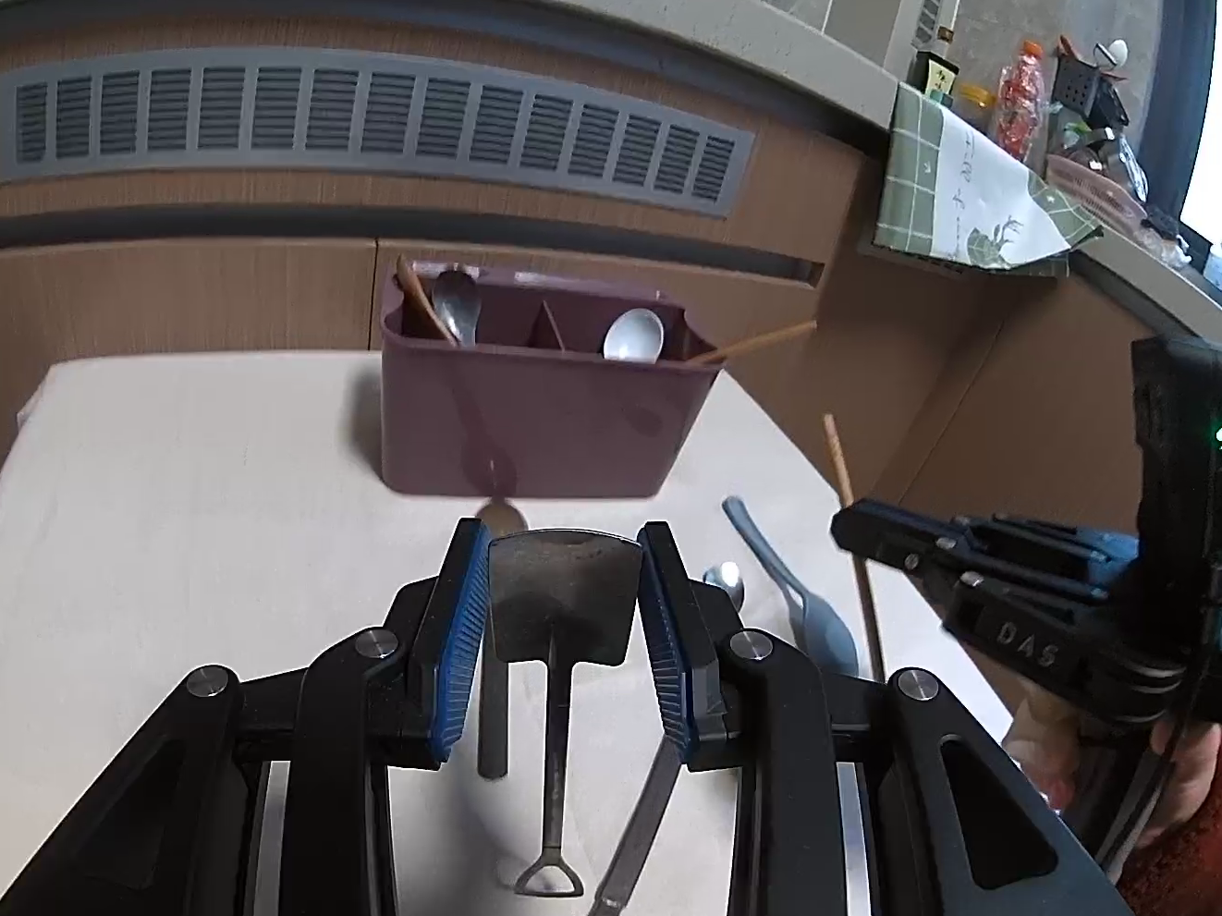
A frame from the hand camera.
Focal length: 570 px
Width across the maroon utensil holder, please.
17.8 centimeters
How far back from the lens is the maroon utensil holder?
29.5 centimeters
